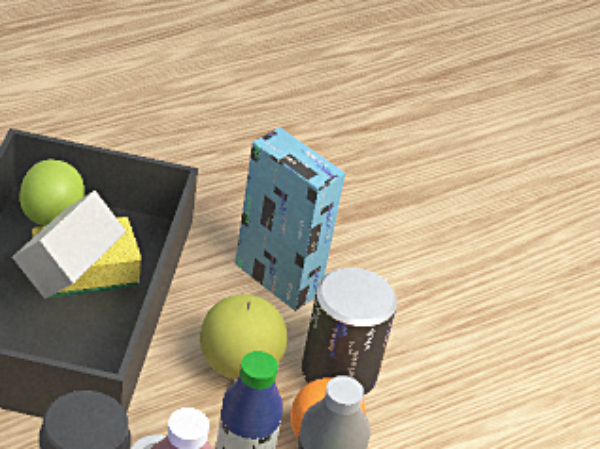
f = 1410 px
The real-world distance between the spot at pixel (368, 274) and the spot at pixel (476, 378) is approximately 0.5 ft.
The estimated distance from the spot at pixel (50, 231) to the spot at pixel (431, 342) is 1.3 ft.
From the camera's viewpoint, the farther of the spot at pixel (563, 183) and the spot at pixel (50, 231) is the spot at pixel (563, 183).
